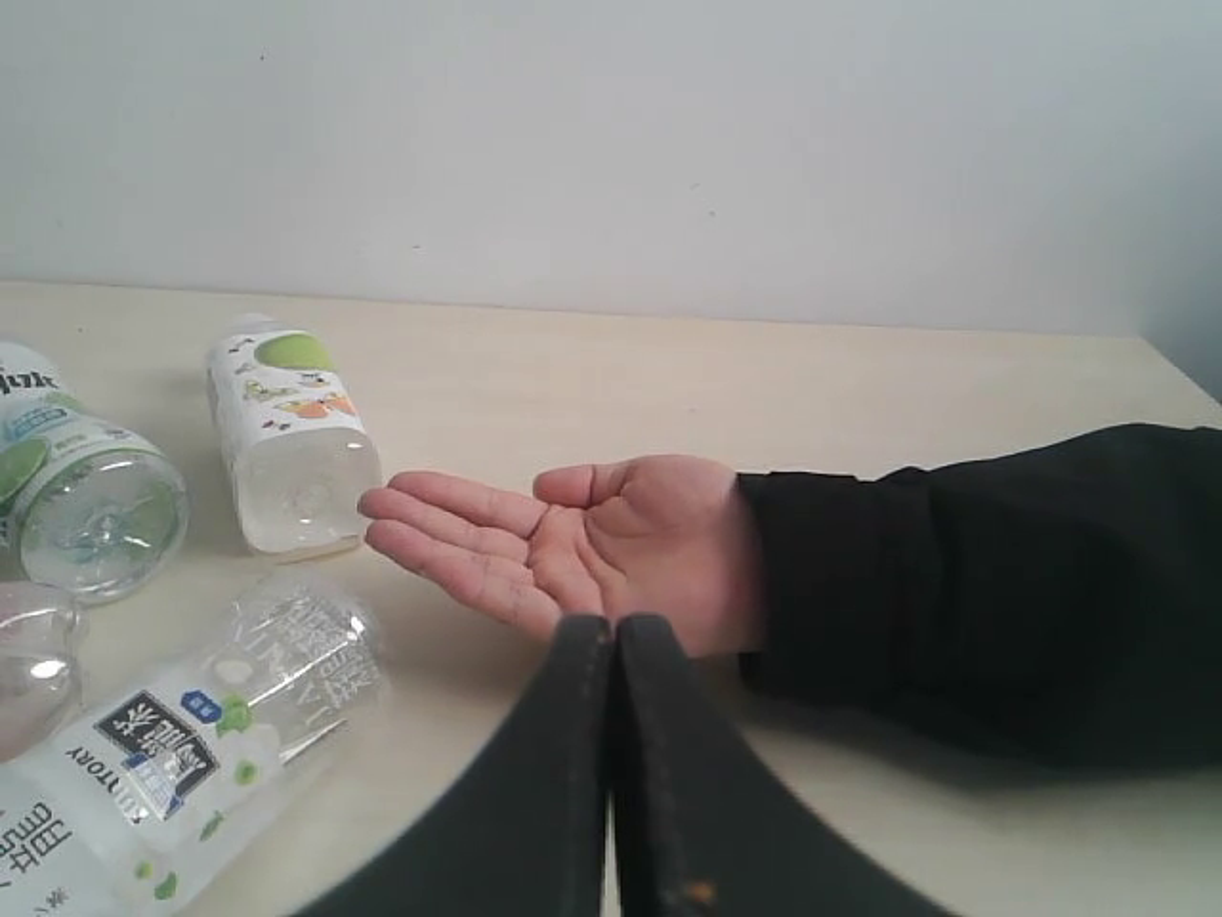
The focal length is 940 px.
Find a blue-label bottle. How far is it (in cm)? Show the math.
Position in the image: (174, 755)
Opposite edges: (130, 689), (243, 850)
Size in pixels = √((243 − 130)² + (850 − 689)²) = 197 px
Physical size ≈ 6.0 cm
Distance = focal length × physical size ÷ size in pixels = 940 × 6.0 ÷ 197 = 28.6 cm
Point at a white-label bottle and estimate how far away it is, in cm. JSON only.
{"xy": [287, 430], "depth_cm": 41.1}
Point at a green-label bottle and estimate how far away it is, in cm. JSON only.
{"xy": [86, 507], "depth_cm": 38.0}
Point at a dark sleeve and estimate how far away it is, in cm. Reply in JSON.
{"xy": [955, 574], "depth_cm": 31.3}
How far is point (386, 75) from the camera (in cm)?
59.9
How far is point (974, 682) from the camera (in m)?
0.317
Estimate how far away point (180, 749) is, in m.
0.270
